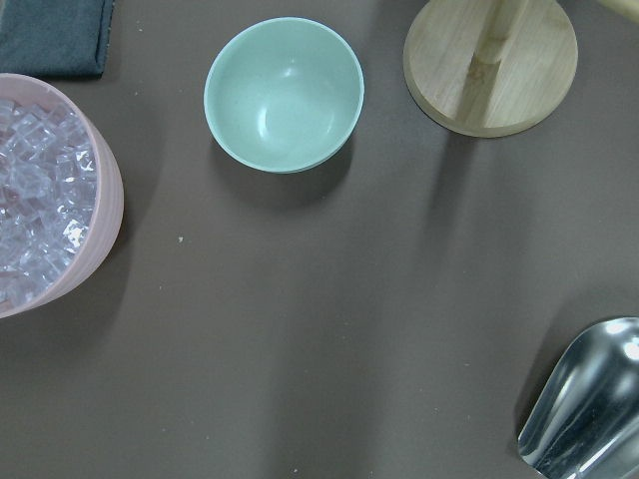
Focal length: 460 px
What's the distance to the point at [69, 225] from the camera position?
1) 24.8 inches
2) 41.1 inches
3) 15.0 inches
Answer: 3
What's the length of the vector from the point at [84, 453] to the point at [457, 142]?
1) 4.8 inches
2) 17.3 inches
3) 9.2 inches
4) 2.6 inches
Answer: 2
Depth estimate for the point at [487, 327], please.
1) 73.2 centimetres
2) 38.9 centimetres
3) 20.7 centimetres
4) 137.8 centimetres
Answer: 2
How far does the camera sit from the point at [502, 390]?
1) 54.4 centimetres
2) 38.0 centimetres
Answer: 2
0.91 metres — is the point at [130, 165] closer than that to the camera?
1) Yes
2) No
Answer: 1
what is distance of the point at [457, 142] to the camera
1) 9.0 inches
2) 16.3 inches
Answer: 2
